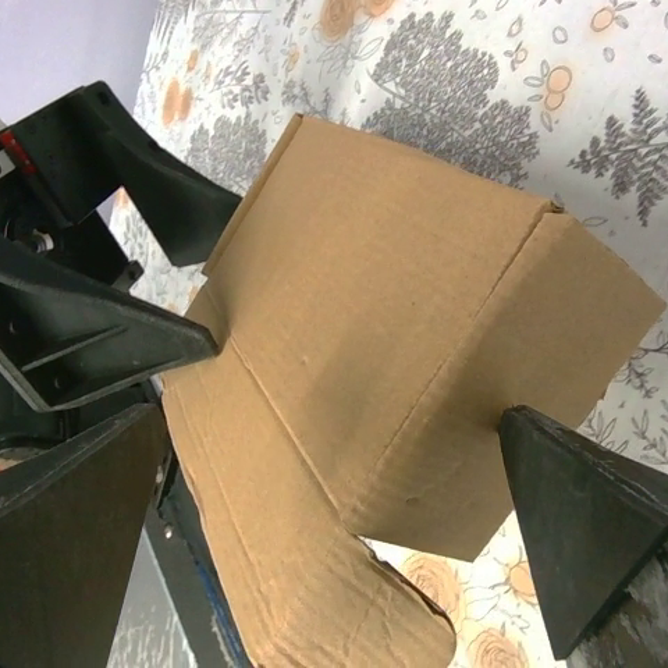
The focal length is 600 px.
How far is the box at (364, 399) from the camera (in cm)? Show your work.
Actual span ≈ 13.8 cm
Edges: (234, 614), (496, 183)
Span in pixels = √((496 - 234)² + (614 - 183)²) = 504 px
Depth = focal length · actual span / span in pixels = 600 · 13.8 / 504 = 16.4 cm
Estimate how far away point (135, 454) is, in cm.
13.0
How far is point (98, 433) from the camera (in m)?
0.120
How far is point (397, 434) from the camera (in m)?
0.144
